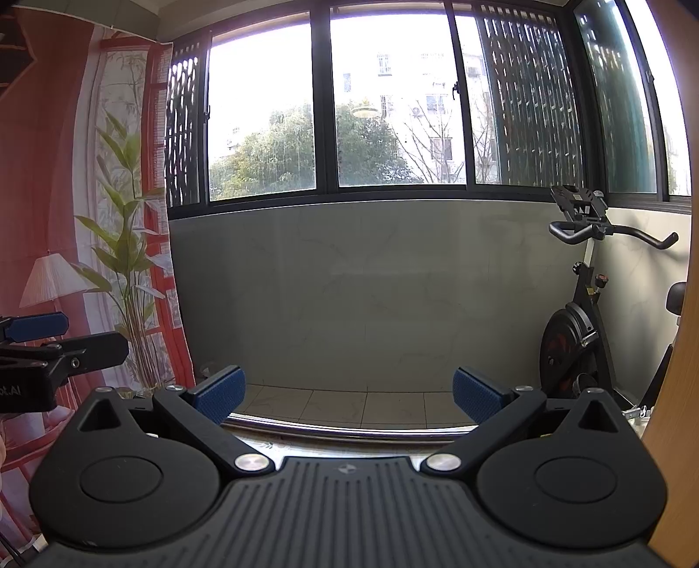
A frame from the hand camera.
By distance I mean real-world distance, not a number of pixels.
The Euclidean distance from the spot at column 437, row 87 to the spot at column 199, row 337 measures 1.9 meters.
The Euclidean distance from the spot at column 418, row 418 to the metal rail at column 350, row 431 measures 0.9 meters.
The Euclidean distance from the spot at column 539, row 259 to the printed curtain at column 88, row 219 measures 1.8 meters.
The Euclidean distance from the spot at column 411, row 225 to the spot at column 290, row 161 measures 0.7 meters.
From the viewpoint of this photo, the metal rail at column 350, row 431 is 0.6 meters away.
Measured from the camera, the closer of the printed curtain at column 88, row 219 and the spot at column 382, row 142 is the printed curtain at column 88, row 219.
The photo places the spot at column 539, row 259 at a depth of 1.4 meters.
